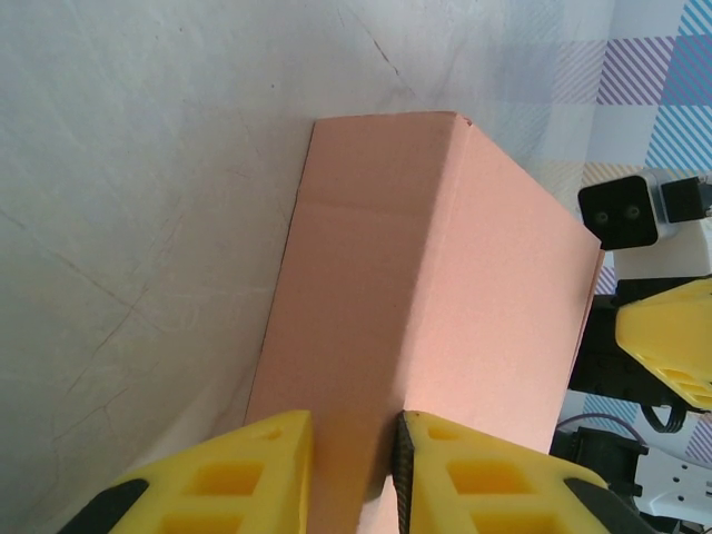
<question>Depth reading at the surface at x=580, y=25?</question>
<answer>38.1 centimetres.</answer>
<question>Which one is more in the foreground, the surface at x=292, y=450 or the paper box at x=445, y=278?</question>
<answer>The surface at x=292, y=450.</answer>
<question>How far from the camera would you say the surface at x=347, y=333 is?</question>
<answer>9.4 centimetres.</answer>
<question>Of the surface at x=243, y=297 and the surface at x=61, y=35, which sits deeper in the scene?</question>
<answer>The surface at x=243, y=297.</answer>
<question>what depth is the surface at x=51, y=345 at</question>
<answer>6.8 centimetres.</answer>
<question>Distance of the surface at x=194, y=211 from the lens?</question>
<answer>8.5 centimetres.</answer>
